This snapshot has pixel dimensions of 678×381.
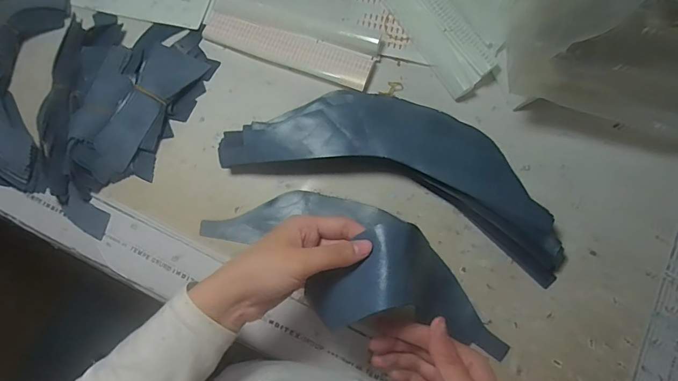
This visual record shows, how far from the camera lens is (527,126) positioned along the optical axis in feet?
1.612

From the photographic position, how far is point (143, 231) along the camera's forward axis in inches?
18.14

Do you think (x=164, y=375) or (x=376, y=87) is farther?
(x=376, y=87)

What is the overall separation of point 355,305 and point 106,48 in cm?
41.0

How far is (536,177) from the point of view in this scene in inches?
18.76

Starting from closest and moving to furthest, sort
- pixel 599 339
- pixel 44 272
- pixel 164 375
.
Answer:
pixel 164 375 < pixel 599 339 < pixel 44 272

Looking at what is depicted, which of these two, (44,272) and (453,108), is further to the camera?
(44,272)

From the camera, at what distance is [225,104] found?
497mm

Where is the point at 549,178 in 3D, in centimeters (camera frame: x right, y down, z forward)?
(23.7, -1.3, 47.6)

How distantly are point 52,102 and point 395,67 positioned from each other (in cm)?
37.9

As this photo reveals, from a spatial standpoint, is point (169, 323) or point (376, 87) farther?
point (376, 87)

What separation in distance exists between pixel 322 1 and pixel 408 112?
0.203 metres

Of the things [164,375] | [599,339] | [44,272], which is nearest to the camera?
[164,375]

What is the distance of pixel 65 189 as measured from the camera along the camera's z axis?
0.457 metres

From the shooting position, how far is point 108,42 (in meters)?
0.490

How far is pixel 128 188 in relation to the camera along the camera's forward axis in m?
0.469

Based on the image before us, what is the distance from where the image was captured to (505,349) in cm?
43.2

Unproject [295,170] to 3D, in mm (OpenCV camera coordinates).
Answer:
(-49, -23, 478)

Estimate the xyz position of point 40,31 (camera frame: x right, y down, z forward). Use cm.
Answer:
(-36.0, -19.1, 51.0)

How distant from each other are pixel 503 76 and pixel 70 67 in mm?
482

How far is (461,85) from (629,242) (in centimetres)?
24.7

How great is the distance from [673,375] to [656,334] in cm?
4.1

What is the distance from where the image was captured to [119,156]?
46.1 centimetres
